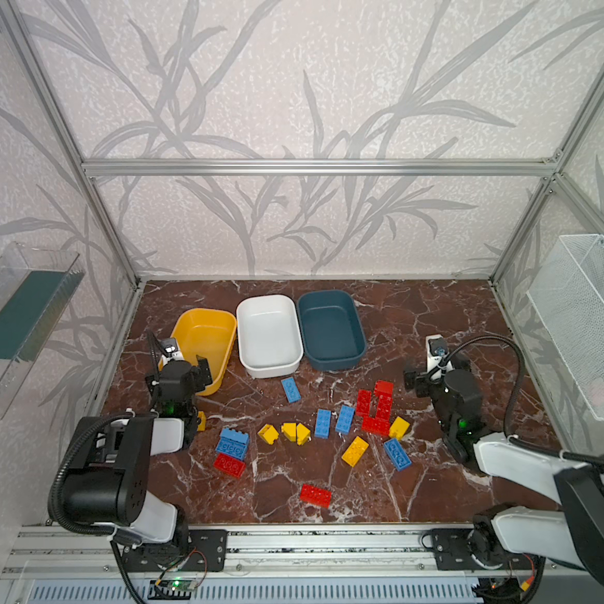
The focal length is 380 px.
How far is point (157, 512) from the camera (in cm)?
58.7
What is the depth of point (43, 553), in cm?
76.1
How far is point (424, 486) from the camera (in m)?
0.835
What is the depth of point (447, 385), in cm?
68.1
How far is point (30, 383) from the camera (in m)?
0.814
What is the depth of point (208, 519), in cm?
79.1
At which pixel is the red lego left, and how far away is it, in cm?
(232, 466), 83.8 cm
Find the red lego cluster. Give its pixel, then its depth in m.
(379, 424), 0.902 m
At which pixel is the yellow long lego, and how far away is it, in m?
(357, 447), 0.870 m
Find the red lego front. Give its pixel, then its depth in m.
(309, 494), 0.805 m
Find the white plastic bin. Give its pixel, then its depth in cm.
(270, 343), 106.9 cm
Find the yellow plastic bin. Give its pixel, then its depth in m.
(205, 333), 1.105 m
